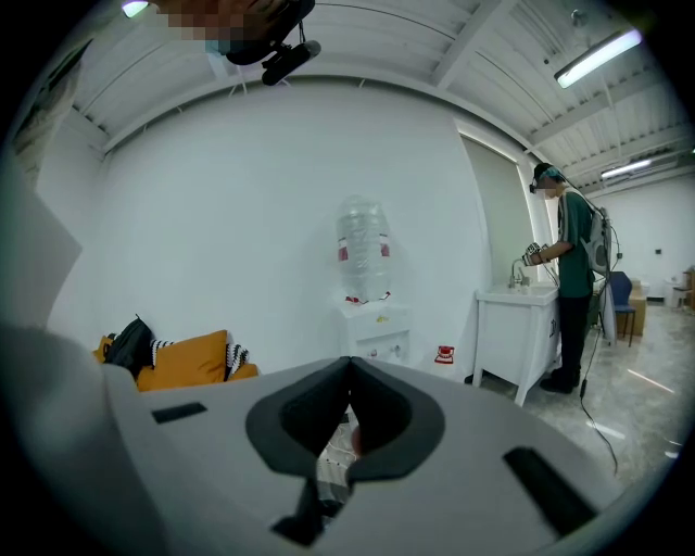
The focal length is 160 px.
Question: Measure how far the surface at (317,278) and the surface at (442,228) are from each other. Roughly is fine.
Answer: I'd say 92 centimeters.

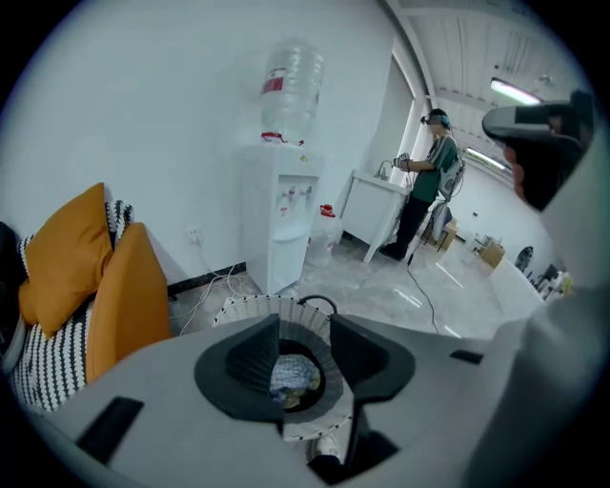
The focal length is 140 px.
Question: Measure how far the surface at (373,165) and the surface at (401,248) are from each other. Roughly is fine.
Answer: I'd say 106 centimeters.

